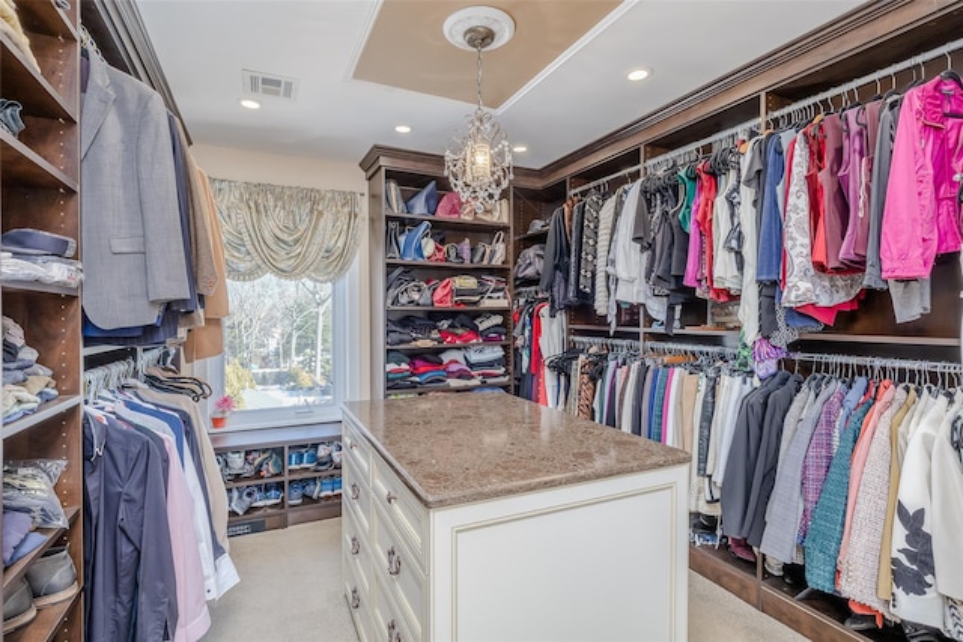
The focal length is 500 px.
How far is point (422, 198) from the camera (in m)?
3.70
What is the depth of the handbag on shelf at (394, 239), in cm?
361.3
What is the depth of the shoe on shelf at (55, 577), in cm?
124.2
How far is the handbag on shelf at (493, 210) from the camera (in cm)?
394.4
